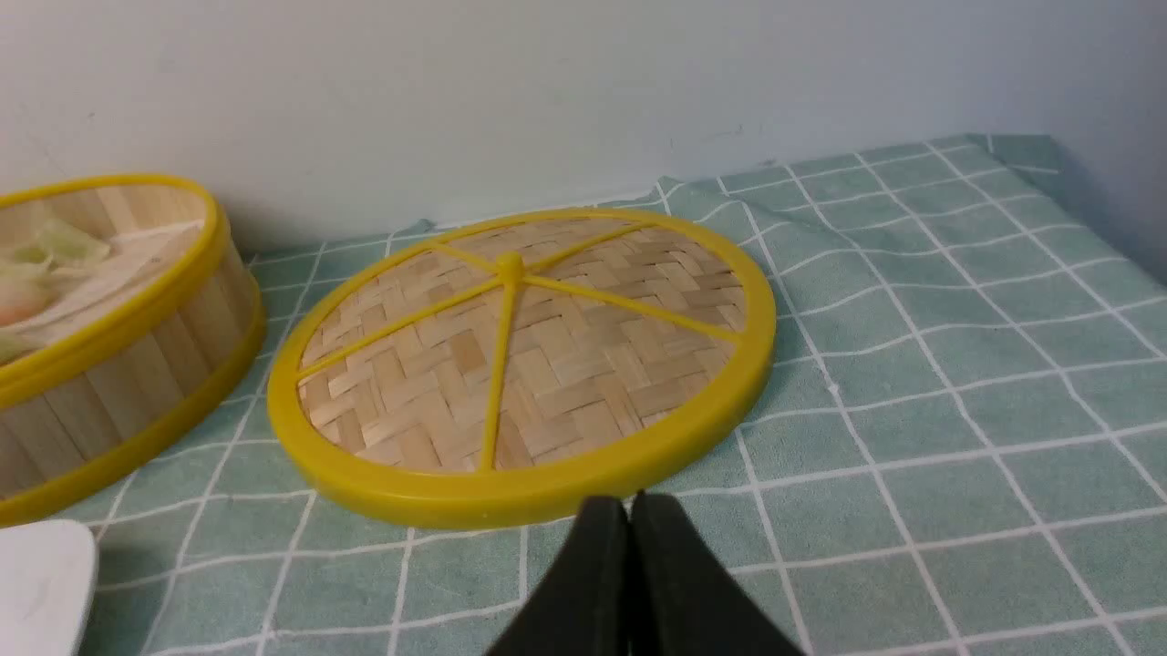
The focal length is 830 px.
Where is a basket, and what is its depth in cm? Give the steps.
Position in the image: (143, 358)
Endpoints: (38, 350), (257, 350)
Size in pixels = 257 - 38 = 219 px
True size ≈ 11.4 cm
Distance = focal length · true size / size in pixels = 830 · 11.4 / 219 = 43.2 cm
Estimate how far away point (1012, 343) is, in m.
0.384
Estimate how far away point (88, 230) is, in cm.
55.9
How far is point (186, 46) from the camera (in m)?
0.510
